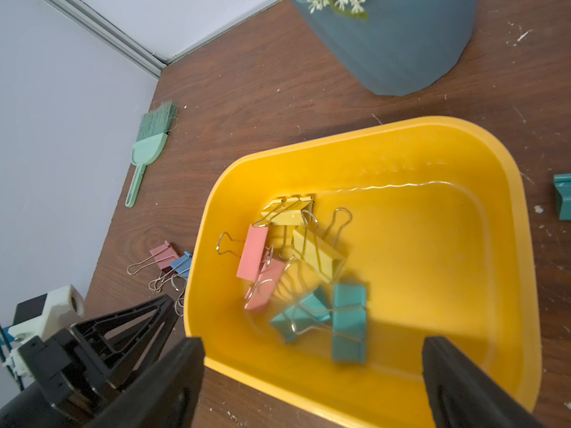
Input: Which lateral direction increases the gripper's distance from the grey-blue plant pot at (396, 38)? Return JSON.
Output: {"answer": "left"}
Input: If the gripper has to get closer to the grey-blue plant pot at (396, 38), which way should it move vertically in the image, down or up? Return JSON.
Output: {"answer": "up"}
